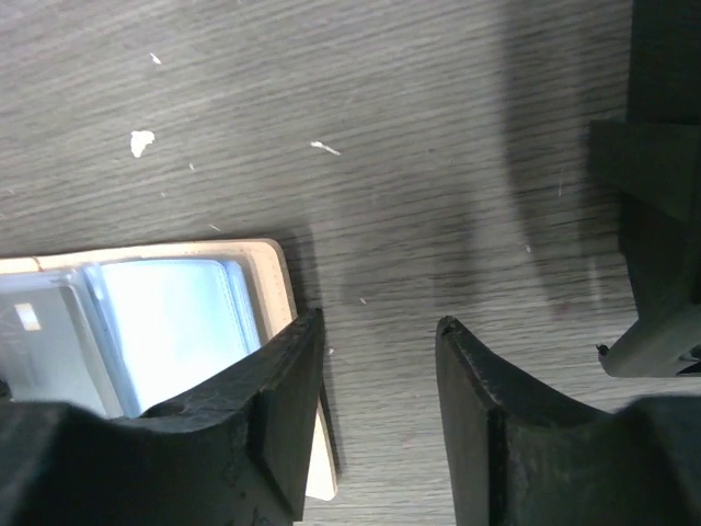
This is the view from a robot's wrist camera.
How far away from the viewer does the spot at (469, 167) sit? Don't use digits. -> Fourteen centimetres
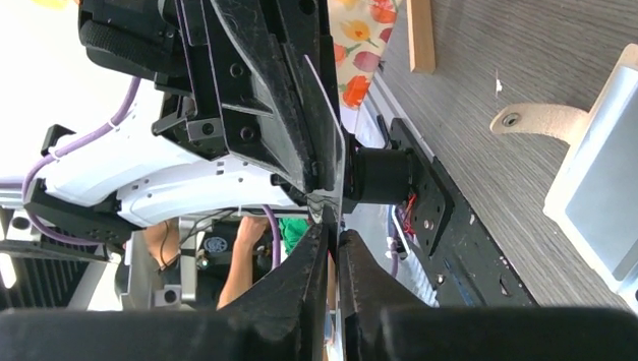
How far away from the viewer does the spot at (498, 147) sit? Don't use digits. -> Thirty-three centimetres
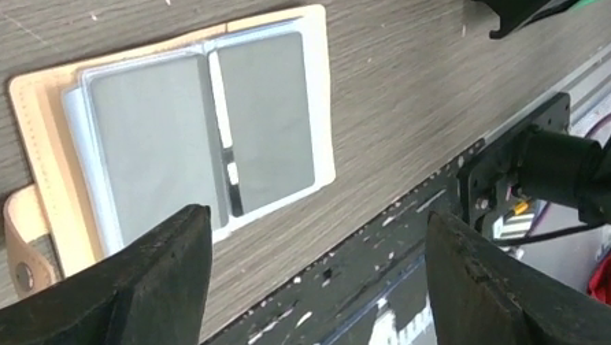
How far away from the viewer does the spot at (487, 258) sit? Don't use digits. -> Ten centimetres
